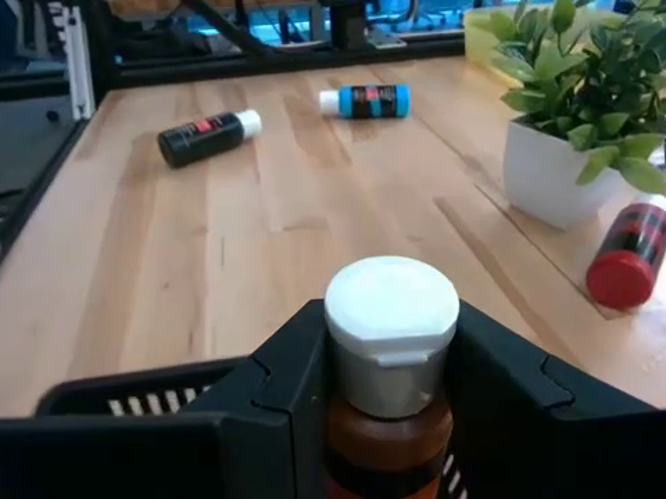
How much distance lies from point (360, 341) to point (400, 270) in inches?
0.85

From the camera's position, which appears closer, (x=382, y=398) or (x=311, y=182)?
(x=382, y=398)

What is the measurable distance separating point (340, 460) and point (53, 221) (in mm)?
357

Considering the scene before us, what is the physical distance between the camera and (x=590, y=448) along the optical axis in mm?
49

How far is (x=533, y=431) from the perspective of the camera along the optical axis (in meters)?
0.061

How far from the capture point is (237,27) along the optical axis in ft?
2.098

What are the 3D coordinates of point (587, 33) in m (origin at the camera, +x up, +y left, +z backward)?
(0.131, -0.155, -0.266)

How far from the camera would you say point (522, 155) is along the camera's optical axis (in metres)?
0.314

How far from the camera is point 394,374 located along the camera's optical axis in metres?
0.085

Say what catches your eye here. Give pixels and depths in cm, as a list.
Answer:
- white cap (390,333): 8.3 cm

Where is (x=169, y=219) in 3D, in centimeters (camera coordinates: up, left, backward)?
(2.3, 12.7, -36.0)

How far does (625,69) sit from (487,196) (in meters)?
0.132

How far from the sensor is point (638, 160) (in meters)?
0.237

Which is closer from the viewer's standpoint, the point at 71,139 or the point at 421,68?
the point at 71,139

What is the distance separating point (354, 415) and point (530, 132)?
267 mm

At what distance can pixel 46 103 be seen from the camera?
612 mm

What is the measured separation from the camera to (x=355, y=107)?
49.8 centimetres
